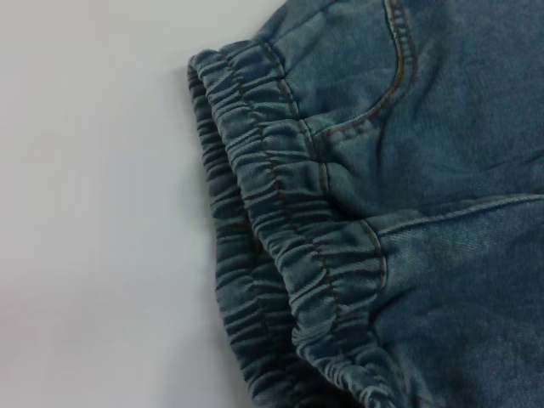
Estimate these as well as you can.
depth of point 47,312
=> 21.8 cm
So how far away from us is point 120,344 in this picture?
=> 21.4 cm
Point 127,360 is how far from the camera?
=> 21.2 cm
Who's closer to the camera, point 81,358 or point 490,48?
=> point 81,358
